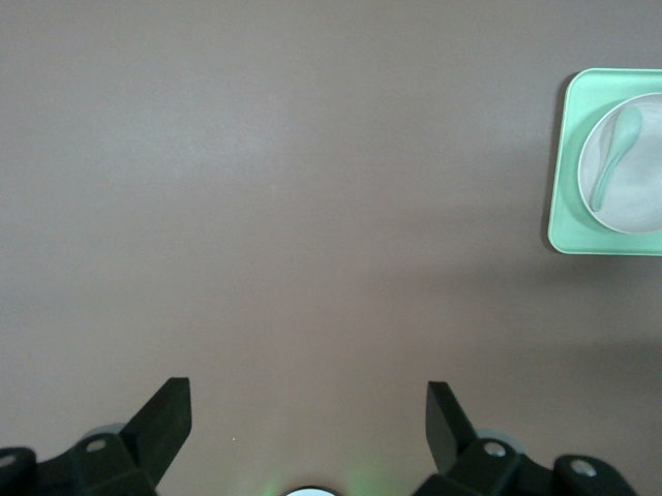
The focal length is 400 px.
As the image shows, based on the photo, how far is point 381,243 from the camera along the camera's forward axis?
616mm

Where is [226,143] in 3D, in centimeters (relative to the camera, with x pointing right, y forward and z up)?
(-15.9, 58.9, 16.1)

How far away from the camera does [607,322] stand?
638mm

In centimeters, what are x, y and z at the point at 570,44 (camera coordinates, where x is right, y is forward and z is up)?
(33.4, 56.1, 29.4)

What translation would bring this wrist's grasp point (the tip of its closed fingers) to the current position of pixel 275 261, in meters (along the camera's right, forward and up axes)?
(-0.080, 0.458, 0.048)

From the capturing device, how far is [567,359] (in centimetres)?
64.9

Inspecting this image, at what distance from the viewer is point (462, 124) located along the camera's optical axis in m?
0.583

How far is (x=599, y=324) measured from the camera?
638 mm

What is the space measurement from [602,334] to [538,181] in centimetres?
27.4

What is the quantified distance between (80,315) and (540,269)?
0.735 meters

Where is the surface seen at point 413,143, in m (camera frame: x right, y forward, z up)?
(0.116, 0.588, 0.161)

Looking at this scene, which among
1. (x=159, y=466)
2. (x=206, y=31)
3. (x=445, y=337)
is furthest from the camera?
(x=445, y=337)

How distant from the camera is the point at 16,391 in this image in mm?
665

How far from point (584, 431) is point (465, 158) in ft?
1.658

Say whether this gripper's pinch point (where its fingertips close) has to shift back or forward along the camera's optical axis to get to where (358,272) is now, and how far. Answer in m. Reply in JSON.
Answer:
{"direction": "forward", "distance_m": 0.460}

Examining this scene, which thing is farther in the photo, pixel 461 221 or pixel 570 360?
pixel 570 360

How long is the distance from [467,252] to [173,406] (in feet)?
1.807

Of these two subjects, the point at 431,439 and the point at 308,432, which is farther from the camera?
the point at 308,432

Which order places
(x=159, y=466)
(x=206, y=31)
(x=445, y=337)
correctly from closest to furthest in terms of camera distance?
(x=159, y=466)
(x=206, y=31)
(x=445, y=337)

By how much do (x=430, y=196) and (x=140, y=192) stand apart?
43.8 cm

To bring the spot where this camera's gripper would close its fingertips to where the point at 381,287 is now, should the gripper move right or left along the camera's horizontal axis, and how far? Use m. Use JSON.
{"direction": "right", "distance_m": 0.084}

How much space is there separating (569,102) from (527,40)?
4.21 inches

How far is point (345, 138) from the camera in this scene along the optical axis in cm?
58.7

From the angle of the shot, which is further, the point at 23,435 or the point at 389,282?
the point at 23,435

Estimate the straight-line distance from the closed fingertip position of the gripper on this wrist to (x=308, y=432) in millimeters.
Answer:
568

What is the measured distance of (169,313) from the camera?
0.639m

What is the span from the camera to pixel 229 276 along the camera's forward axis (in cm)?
62.7
